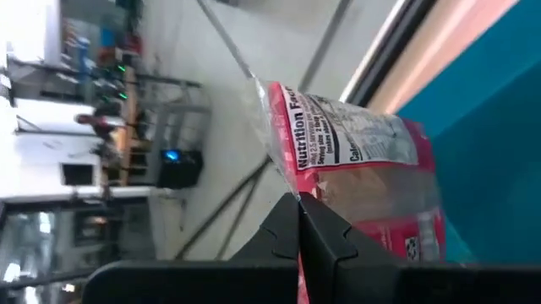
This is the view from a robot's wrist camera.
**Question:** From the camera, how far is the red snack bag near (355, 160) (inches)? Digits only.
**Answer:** 4.7

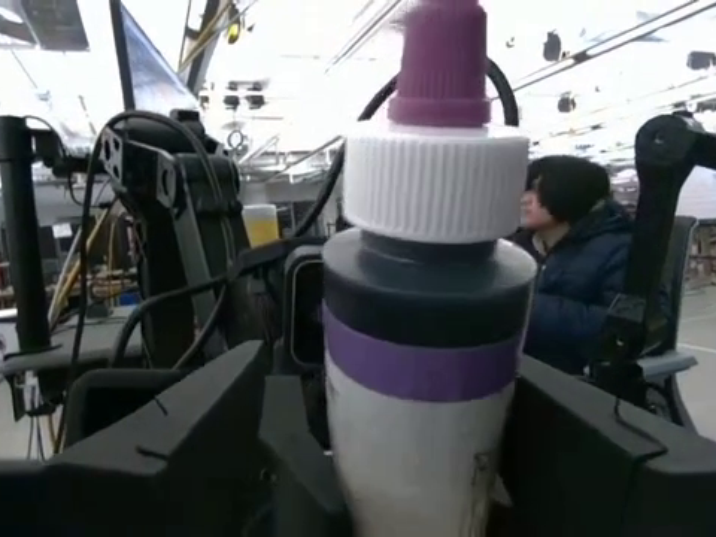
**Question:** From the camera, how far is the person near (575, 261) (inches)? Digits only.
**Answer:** 43.4

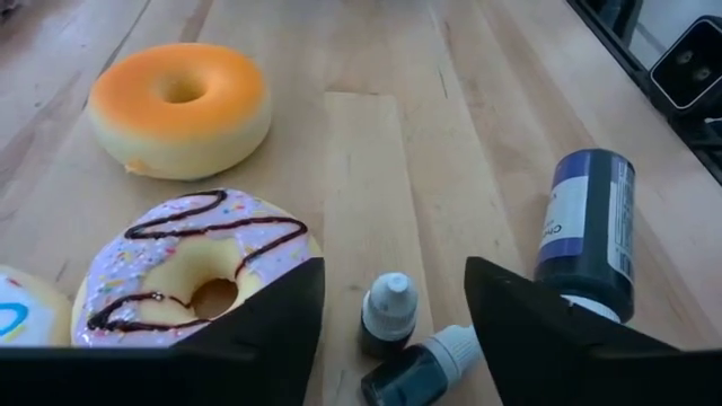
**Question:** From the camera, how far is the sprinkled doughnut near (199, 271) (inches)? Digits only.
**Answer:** 5.0

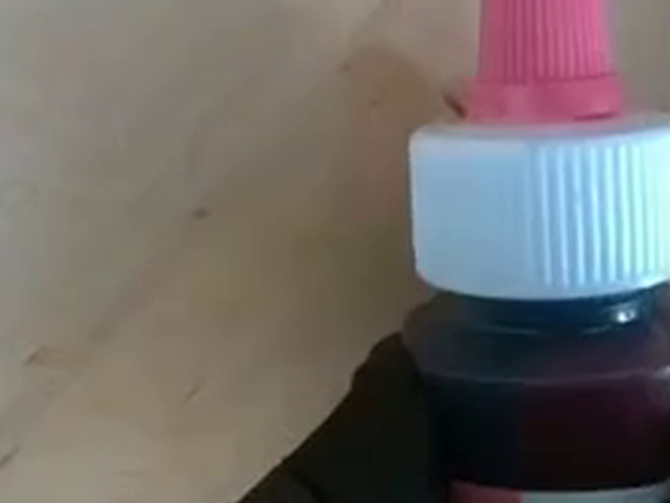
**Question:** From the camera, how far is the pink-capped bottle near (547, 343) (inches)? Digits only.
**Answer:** 3.4

